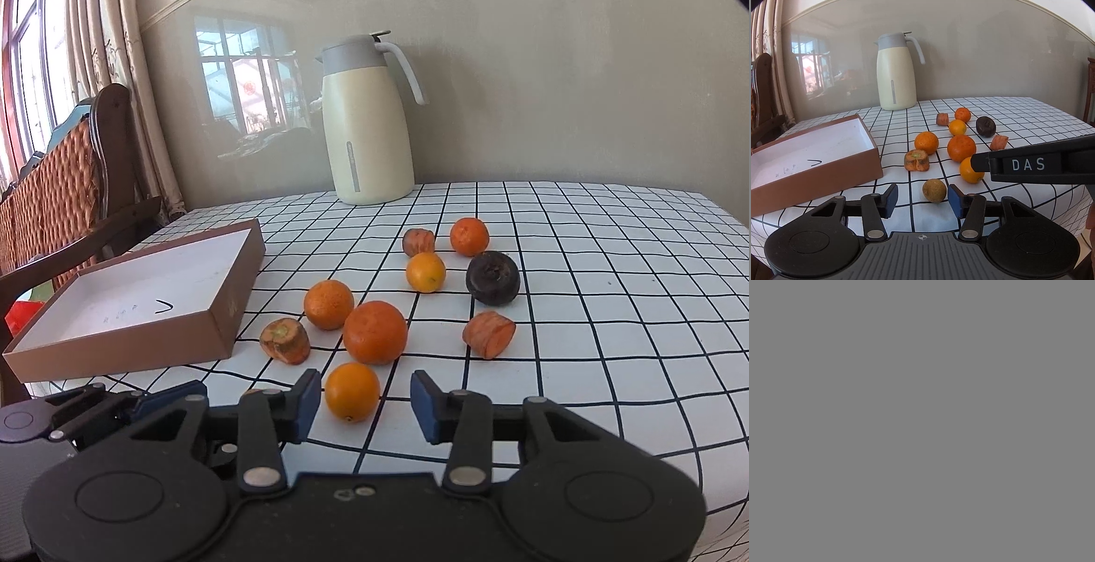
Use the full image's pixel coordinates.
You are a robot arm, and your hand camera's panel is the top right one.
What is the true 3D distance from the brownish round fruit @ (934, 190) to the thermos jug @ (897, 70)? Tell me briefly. My estimate is 0.433 metres.
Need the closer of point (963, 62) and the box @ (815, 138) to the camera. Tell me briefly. The box @ (815, 138), it seems.
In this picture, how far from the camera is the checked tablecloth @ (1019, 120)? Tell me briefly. The camera is 0.379 metres from the checked tablecloth @ (1019, 120).
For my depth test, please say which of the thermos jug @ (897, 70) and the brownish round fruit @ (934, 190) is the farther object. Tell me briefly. Looks like the thermos jug.
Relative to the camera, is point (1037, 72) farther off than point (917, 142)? Yes
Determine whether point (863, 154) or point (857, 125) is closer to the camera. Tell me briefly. Should be point (863, 154).
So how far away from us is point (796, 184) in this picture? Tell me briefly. Maybe 0.156 metres.
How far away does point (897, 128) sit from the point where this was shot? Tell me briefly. Roughly 0.385 metres.
